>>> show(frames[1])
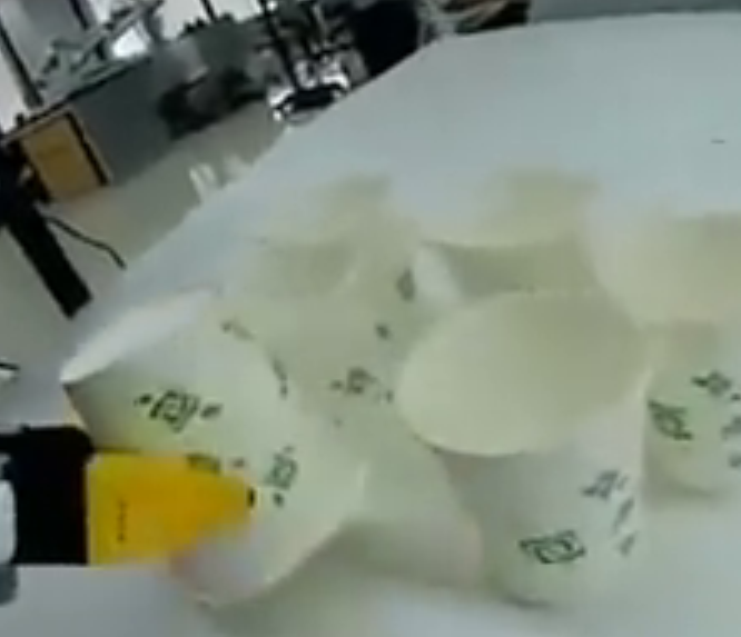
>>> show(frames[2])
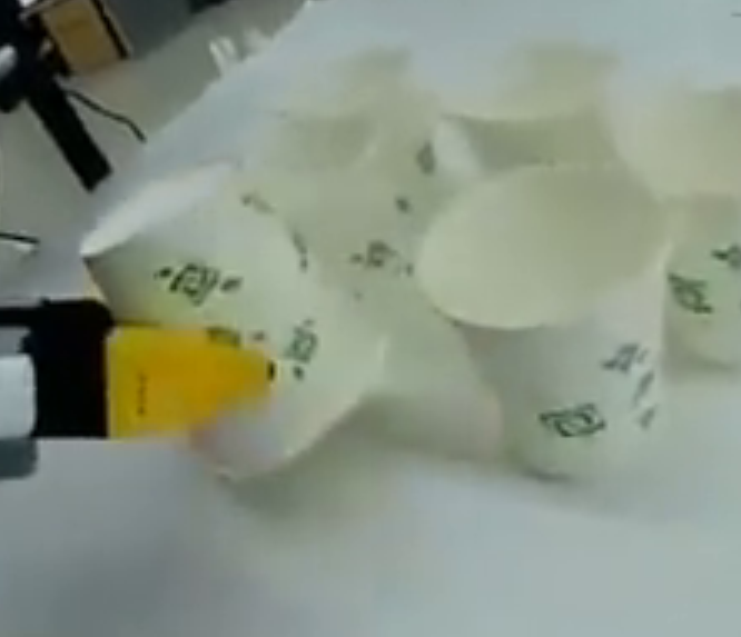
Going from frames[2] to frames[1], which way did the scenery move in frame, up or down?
Down.
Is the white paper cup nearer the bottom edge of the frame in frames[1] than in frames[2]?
Yes.
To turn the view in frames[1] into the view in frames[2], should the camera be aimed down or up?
Down.
